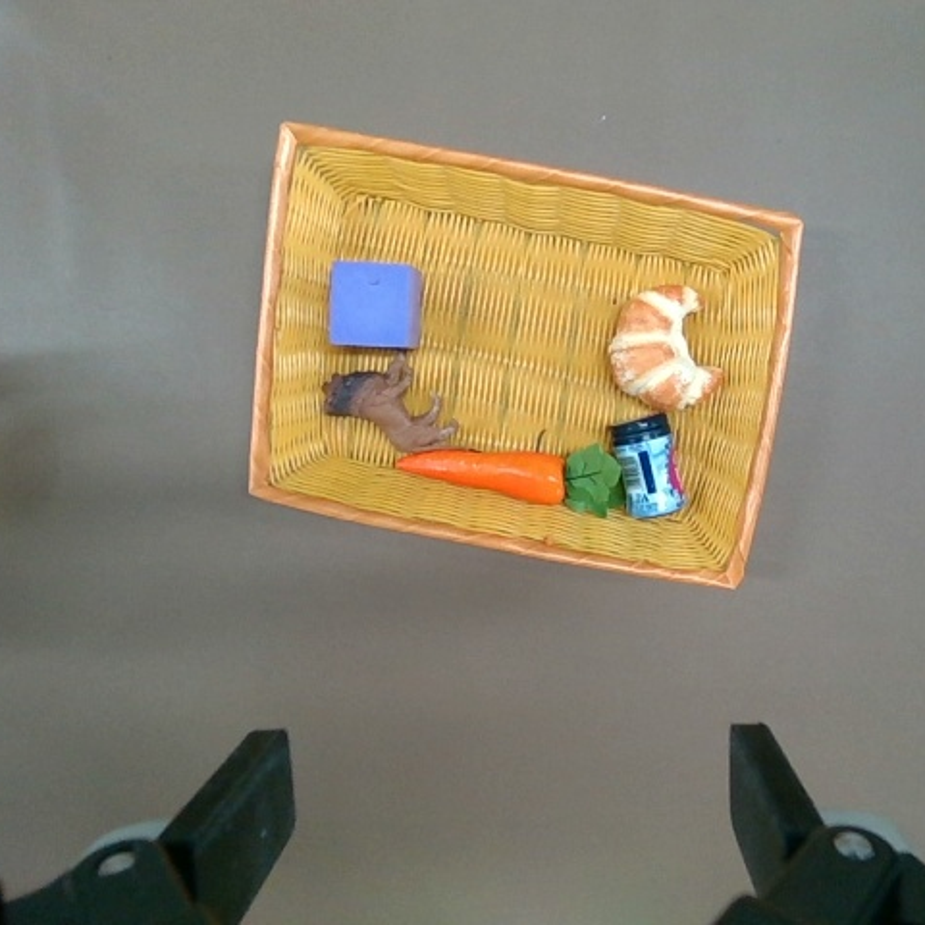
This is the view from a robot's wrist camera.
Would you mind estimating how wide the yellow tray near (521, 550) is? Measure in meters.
0.399 meters

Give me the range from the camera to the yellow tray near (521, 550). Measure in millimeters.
587 millimeters

